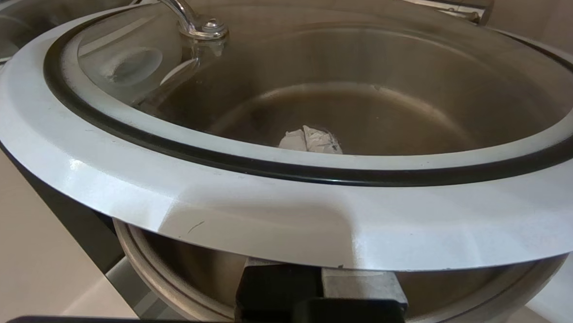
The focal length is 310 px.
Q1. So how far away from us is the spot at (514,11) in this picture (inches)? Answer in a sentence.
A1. In this image, the depth of the spot at (514,11) is roughly 12.1 in.

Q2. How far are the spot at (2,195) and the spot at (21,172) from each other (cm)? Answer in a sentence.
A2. A straight line from the spot at (2,195) to the spot at (21,172) would be 3.6 cm long.

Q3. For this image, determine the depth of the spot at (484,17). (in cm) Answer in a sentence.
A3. Looking through the camera, the spot at (484,17) is about 31.2 cm away.

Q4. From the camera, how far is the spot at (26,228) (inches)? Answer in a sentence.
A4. Along the camera's viewing axis, the spot at (26,228) is 13.5 in out.

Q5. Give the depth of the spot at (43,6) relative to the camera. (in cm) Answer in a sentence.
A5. The spot at (43,6) is at a depth of 54.2 cm.

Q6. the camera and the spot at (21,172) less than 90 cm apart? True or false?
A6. true

